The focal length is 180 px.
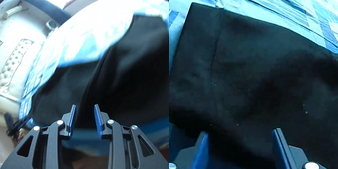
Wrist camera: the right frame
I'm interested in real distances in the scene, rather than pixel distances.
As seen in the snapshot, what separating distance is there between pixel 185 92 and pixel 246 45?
8.8 centimetres

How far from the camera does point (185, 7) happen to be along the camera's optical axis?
0.22m

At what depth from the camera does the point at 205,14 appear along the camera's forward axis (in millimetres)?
182

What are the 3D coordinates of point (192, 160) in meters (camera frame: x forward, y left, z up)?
(0.079, 0.030, -0.038)

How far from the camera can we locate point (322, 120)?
20.9cm

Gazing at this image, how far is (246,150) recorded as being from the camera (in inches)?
5.55

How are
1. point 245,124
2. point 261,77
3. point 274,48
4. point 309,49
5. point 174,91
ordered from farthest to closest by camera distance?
point 309,49 → point 274,48 → point 261,77 → point 245,124 → point 174,91

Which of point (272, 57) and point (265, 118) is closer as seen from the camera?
point (265, 118)

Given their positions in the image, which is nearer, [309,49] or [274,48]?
[274,48]

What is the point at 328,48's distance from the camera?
34.1cm

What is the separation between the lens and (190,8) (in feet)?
0.58

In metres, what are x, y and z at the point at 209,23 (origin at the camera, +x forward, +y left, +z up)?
(0.181, 0.047, 0.067)

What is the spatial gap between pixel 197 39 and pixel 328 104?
7.29 inches

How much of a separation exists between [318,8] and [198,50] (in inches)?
15.96

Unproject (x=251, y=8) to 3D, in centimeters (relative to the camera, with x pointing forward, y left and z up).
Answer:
(28.5, 0.2, 12.9)

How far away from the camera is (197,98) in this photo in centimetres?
13.9

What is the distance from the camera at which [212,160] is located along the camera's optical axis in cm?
14.7

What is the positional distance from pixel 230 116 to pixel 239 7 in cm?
19.5

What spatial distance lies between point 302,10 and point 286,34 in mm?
190

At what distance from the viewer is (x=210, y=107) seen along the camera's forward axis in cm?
14.0

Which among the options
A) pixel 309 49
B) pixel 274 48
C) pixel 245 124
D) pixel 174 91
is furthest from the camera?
pixel 309 49

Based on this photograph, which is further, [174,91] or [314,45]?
[314,45]

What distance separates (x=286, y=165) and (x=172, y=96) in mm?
98
